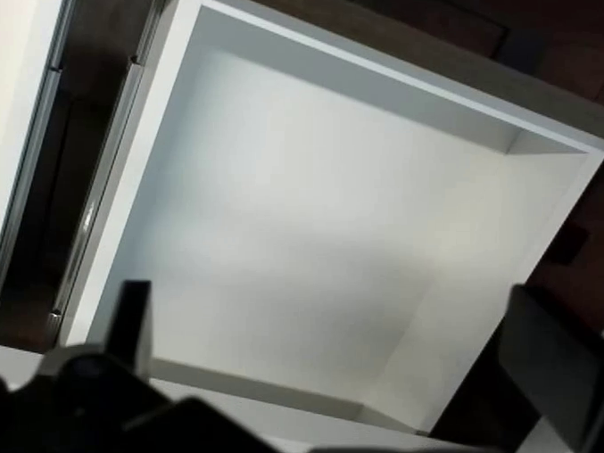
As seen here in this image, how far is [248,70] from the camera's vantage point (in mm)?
483

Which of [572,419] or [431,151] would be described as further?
[431,151]

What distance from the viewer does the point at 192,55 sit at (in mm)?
466

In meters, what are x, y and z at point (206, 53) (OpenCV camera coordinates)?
(-0.069, -0.125, 0.468)

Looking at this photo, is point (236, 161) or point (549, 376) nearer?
point (549, 376)

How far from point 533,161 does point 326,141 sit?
15.7 centimetres

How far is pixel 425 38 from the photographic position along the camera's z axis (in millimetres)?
419

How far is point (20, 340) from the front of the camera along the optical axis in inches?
18.89

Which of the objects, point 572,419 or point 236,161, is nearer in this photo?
point 572,419

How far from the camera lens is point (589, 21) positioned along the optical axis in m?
0.68

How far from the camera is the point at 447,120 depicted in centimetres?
54.1

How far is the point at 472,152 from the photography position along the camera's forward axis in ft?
1.83

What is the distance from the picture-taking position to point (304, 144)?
1.704ft

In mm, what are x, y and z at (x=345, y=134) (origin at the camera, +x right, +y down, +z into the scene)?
(33, -72, 525)

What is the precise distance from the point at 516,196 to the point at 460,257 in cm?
7.0

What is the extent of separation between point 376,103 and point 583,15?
0.950ft

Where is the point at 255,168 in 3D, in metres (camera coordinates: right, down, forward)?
(-0.037, -0.045, 0.517)

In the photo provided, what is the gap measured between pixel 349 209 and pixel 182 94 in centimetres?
16.8

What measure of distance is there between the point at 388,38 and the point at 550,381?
1.001 ft

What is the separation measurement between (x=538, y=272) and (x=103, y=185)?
40.4 centimetres

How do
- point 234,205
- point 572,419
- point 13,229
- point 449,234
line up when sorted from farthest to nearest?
point 449,234 → point 234,205 → point 13,229 → point 572,419

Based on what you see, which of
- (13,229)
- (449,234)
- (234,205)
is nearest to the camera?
(13,229)

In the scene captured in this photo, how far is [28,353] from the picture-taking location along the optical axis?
0.42 metres
